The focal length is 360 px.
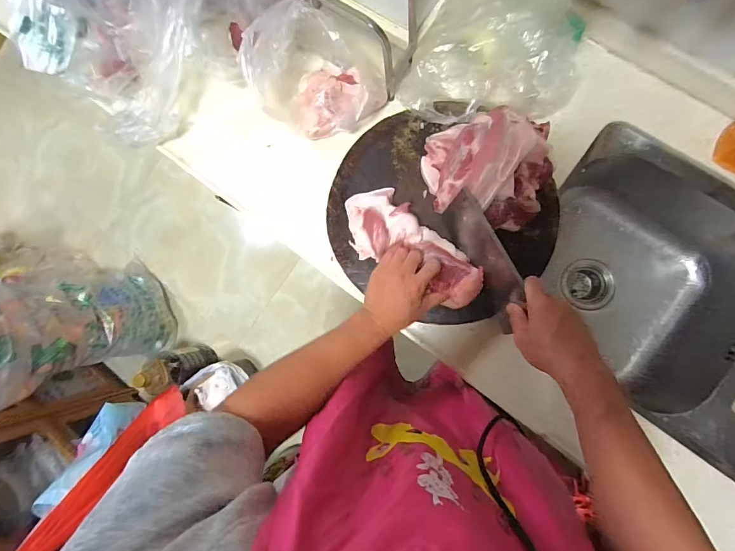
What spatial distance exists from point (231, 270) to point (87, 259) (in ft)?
2.241

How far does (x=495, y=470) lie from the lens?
399mm

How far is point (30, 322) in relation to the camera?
108.3 cm

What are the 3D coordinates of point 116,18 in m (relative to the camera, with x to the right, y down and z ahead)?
(-0.460, -0.472, 0.655)

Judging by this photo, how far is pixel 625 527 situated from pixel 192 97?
2.936ft

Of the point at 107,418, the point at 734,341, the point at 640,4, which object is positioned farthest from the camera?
the point at 107,418

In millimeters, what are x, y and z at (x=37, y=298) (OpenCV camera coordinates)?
(-1013, 70, 1113)

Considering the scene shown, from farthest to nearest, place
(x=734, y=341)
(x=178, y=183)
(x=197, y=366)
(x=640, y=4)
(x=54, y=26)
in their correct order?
(x=178, y=183) → (x=197, y=366) → (x=54, y=26) → (x=734, y=341) → (x=640, y=4)

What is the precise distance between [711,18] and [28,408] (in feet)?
6.329

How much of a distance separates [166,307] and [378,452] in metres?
1.459

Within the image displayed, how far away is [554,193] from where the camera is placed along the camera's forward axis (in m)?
0.558

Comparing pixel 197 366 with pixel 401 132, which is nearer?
pixel 401 132

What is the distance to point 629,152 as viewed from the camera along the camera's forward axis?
632mm

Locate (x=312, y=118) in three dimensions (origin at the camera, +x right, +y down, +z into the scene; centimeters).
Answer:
(-9.8, -28.0, 64.1)

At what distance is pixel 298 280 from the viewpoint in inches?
55.81

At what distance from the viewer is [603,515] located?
351mm

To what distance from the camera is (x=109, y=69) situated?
2.126ft

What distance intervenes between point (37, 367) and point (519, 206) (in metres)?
1.386

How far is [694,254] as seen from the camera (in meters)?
0.745

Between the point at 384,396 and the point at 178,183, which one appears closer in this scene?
the point at 384,396

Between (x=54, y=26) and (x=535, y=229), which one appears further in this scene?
(x=54, y=26)

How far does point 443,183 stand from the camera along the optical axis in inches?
21.03

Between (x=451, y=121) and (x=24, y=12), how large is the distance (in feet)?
3.208
